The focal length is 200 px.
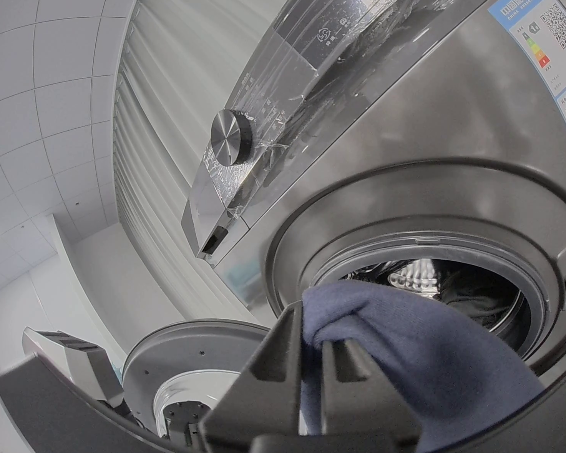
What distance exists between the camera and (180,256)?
6.414ft

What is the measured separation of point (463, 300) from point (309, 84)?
17.23 inches

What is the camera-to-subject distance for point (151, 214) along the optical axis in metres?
1.976

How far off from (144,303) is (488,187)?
4367 millimetres

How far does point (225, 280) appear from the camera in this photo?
0.402 m

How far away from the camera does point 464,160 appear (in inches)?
3.87

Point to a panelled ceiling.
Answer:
[30,43]

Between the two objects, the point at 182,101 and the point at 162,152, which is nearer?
the point at 182,101

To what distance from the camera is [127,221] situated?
3.057 meters

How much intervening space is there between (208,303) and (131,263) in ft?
8.216

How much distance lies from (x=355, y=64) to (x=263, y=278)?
29.4 centimetres

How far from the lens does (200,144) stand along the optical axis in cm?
101.5

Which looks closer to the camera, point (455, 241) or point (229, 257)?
point (455, 241)

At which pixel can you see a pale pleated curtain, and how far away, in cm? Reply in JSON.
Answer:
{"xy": [168, 80], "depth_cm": 95.6}

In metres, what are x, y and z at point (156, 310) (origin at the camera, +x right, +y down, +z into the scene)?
(-2.301, 1.568, 3.258)

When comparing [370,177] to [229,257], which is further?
[229,257]

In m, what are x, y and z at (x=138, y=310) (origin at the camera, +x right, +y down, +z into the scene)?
(-2.601, 1.558, 3.111)

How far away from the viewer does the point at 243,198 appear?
0.232 metres

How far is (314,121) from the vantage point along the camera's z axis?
0.142 meters
